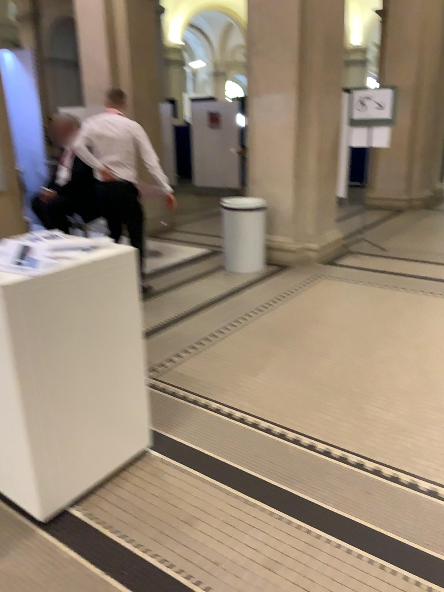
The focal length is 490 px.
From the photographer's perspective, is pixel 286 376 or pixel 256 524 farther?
pixel 286 376

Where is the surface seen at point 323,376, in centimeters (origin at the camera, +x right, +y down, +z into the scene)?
(61, 50, 300)

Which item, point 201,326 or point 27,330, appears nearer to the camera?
point 27,330

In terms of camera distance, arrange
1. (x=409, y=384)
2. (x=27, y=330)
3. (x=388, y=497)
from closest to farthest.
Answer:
(x=27, y=330) < (x=388, y=497) < (x=409, y=384)

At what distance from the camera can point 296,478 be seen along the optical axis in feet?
7.06

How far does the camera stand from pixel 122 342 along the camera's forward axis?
2.11 metres

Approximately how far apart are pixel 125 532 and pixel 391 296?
325cm

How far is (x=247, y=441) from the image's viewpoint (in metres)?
2.41

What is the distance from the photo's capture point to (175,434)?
97.7 inches

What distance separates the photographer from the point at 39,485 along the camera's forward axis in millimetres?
1864

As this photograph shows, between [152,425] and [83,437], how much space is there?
60 cm

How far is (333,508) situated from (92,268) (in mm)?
1344

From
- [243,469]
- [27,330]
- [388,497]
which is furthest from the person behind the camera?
[243,469]

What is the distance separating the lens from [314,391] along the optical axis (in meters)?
2.85

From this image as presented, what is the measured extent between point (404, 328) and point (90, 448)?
2.54 meters

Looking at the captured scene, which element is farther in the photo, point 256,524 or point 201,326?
point 201,326

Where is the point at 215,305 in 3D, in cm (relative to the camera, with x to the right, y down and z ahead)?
(-7, 9, 422)

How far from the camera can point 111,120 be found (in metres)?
4.12

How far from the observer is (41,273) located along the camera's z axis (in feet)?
5.59

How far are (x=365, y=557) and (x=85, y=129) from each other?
3.67 metres

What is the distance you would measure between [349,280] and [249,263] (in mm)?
991

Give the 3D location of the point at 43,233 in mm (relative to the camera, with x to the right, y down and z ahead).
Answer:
(-764, -259, 2109)

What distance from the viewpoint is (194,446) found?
2.38 metres
